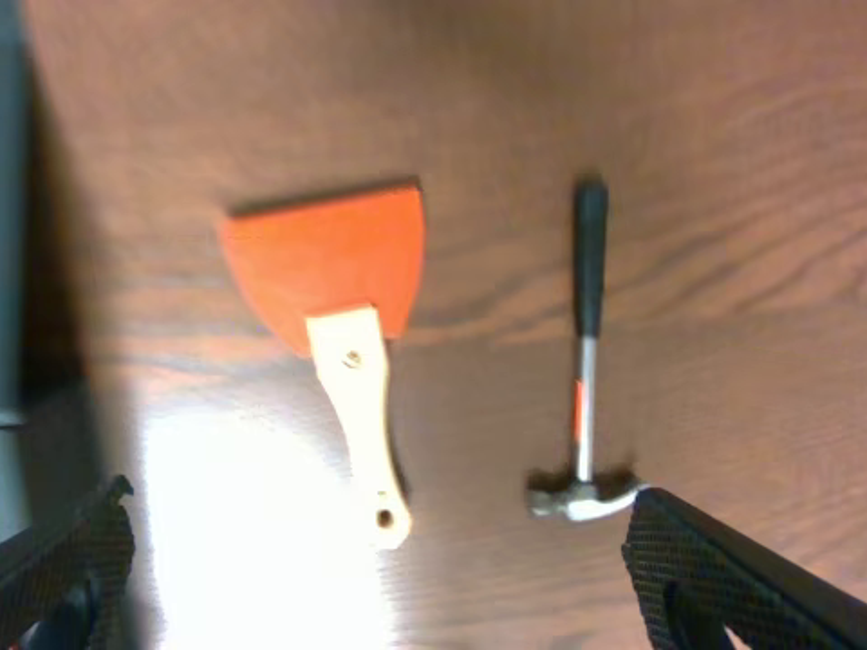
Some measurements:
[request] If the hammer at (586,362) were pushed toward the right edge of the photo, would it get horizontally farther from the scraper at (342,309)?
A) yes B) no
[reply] A
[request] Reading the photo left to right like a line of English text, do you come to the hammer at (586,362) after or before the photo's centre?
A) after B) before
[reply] A
